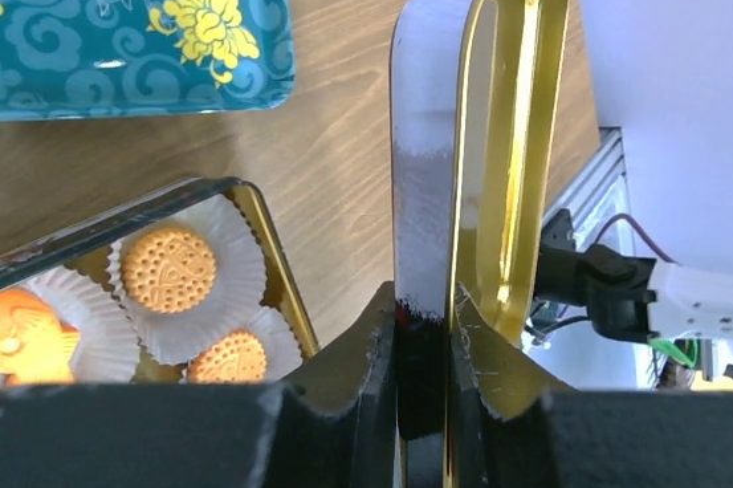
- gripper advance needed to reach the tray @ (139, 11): 0.182 m.
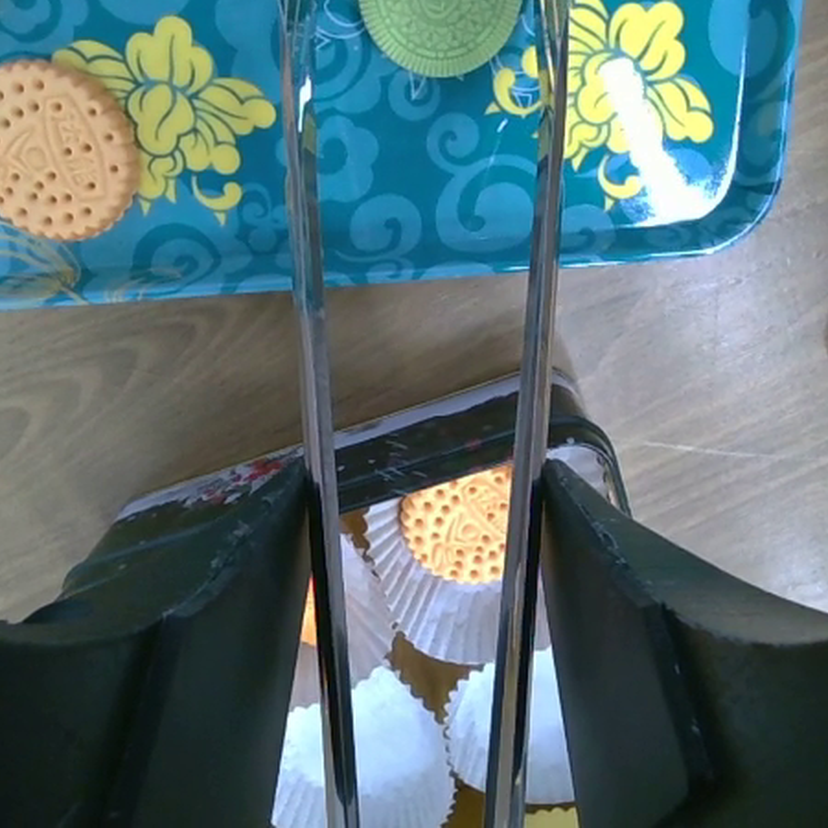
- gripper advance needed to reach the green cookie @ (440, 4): 0.119 m.
